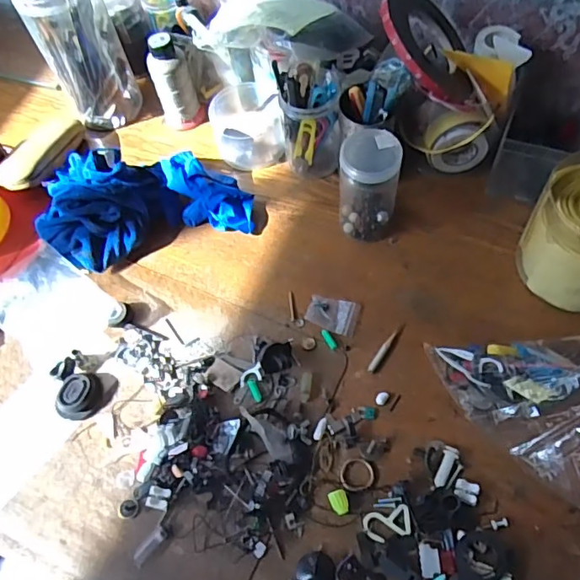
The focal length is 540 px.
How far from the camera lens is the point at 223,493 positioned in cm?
50.3

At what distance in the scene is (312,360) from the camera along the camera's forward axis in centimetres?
57.0

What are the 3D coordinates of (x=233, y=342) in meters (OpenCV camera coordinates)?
(-0.062, 0.058, 0.588)

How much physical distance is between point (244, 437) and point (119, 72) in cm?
53.2

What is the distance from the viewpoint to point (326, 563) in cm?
47.0

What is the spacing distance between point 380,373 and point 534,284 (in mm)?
199

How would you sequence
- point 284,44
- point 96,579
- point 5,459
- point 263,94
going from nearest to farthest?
point 96,579
point 5,459
point 284,44
point 263,94

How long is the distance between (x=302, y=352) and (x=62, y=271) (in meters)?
0.297

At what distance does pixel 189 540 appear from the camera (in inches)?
18.92

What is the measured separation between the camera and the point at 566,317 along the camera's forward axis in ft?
1.894

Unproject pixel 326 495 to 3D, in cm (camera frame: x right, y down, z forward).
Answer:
(3.4, 19.0, 49.5)

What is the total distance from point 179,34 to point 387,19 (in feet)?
0.973

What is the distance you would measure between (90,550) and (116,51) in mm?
610

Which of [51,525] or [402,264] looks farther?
[402,264]

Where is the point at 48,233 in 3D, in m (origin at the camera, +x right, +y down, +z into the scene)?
(-0.285, -0.066, 0.632)

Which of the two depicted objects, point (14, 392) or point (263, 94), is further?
point (263, 94)

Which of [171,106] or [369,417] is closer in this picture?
[369,417]

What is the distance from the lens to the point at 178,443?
51.9 centimetres

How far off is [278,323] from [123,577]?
0.928ft

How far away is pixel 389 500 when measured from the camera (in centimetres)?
49.4

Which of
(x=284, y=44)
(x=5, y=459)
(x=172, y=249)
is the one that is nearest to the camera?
(x=5, y=459)

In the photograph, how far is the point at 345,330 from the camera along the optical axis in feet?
1.924

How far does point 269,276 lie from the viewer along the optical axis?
2.069ft
